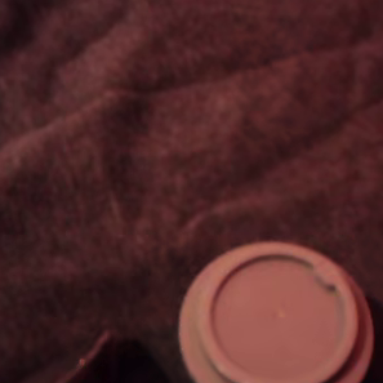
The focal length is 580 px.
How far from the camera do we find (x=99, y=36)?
8.06 inches

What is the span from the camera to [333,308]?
0.346 feet

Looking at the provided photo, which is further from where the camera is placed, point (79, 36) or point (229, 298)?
point (79, 36)

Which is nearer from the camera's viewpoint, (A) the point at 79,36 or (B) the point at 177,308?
(B) the point at 177,308

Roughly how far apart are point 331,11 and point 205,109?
73 mm

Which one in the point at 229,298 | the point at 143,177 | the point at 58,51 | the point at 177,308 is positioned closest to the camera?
the point at 229,298

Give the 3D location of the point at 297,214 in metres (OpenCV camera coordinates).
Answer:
(0.030, 0.007, 0.162)

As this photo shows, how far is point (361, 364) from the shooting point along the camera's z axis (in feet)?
0.336

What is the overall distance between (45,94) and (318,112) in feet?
0.286

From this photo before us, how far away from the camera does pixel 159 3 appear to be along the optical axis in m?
0.219

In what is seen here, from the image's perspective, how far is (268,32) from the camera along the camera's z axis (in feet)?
0.701

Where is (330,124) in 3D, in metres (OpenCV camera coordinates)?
(0.045, -0.022, 0.185)

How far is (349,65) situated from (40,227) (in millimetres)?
120

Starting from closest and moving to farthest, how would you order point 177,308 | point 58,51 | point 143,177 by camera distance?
1. point 177,308
2. point 143,177
3. point 58,51

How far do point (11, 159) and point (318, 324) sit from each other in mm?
103

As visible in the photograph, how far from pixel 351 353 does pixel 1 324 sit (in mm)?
80

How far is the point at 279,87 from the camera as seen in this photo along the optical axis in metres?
0.195

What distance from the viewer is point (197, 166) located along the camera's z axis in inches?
6.76

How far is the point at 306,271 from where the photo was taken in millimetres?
110

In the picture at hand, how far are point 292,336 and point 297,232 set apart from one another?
5.9cm

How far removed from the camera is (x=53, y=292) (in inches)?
5.61

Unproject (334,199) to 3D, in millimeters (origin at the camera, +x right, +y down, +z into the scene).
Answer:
(41, 2, 166)
